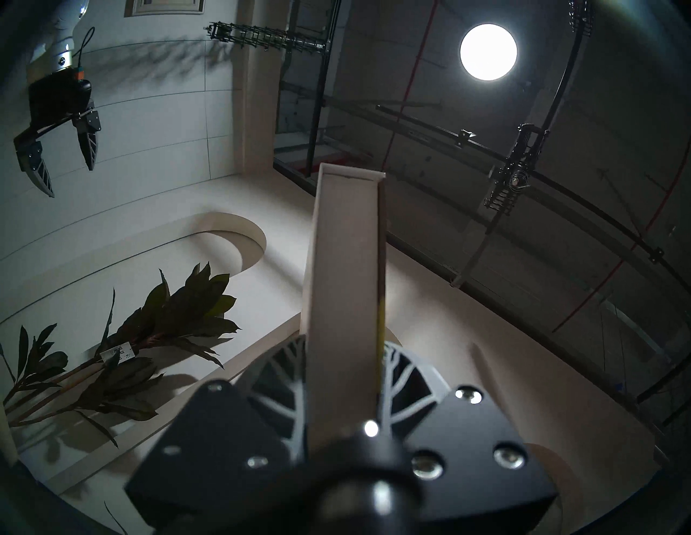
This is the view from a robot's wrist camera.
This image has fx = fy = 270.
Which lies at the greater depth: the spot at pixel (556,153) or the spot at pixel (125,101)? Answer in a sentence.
The spot at pixel (556,153), it's more distant.

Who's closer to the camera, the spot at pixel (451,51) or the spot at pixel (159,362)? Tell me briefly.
Going with the spot at pixel (159,362).

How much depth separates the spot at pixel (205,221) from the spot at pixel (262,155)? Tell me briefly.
Looks like 1.8 ft.

